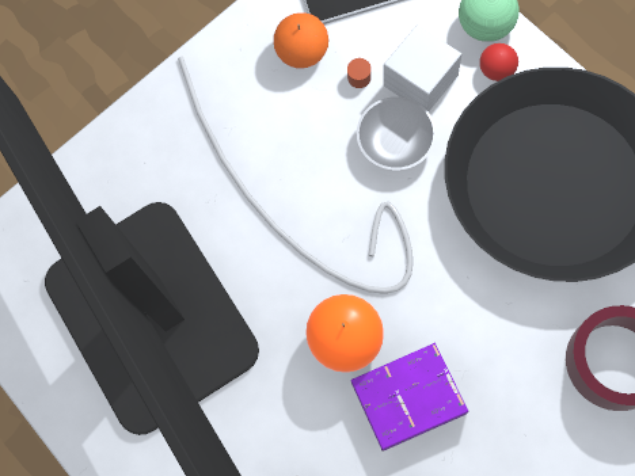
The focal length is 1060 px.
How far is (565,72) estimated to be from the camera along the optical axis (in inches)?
46.14

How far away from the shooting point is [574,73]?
3.841 feet

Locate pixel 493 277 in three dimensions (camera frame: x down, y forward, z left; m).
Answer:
(0.041, 1.158, -0.187)

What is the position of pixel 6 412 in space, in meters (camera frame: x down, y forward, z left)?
(0.312, 1.867, 0.552)

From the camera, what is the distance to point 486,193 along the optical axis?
3.868ft

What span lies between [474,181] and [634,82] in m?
0.915

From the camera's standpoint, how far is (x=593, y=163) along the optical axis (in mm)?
1182

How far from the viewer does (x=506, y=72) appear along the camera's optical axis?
1186 mm

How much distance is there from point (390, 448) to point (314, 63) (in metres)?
0.432

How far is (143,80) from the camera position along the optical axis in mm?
1242

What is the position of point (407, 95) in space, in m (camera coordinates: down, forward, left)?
(-0.160, 1.198, -0.101)

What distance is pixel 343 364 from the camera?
108.5cm

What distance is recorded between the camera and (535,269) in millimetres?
1131

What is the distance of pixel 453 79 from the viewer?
121.3 cm
